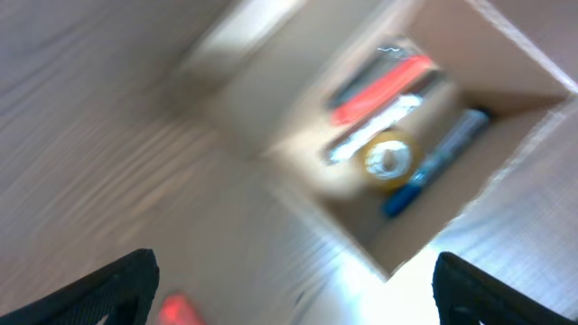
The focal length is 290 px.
If the camera were level and pointing due south, would the tape roll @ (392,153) be toward the west or east?
[a] east
[b] west
[b] west
Where, right or left, would the tape roll be in a top-bottom flipped copy of the picture?
[a] left
[b] right
[b] right
